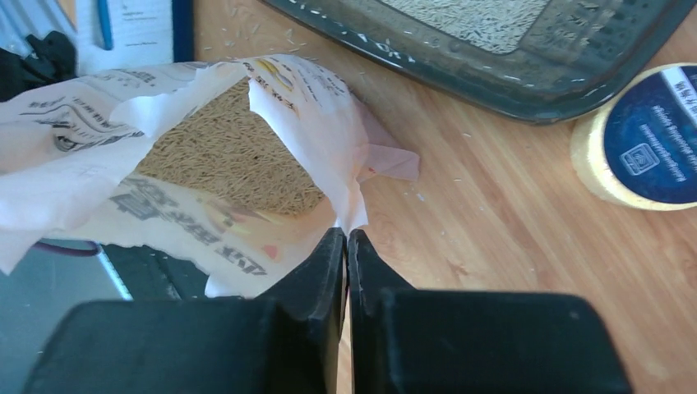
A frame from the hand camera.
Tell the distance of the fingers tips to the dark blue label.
approx. 25.3 centimeters

